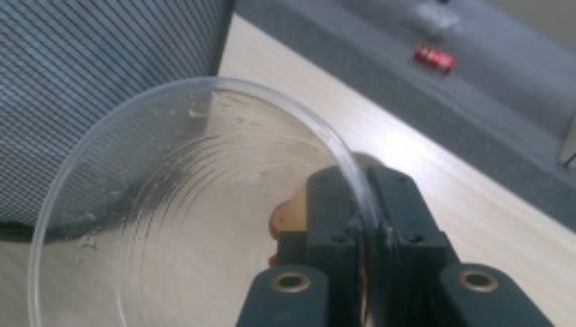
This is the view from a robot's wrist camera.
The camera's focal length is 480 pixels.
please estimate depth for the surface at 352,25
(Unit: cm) 169.9cm
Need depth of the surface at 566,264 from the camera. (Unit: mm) 356mm
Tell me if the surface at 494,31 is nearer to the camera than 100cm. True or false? False
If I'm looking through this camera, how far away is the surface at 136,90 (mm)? 220mm
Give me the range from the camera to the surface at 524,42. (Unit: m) 1.930m
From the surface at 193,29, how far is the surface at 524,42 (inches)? 80.6in
